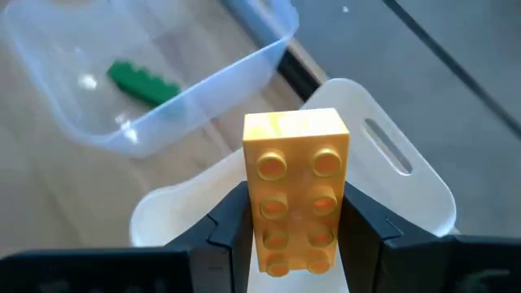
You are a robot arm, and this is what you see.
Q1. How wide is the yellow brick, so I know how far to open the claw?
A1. 30 millimeters

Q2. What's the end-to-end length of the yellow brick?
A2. 59 millimeters

